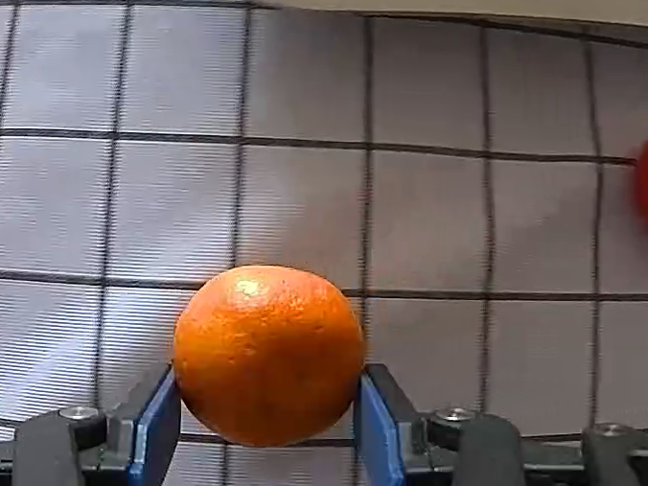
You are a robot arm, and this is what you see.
the orange at (267, 340) width across = 3.9 cm
range to the orange at (267, 340) = 13.9 cm
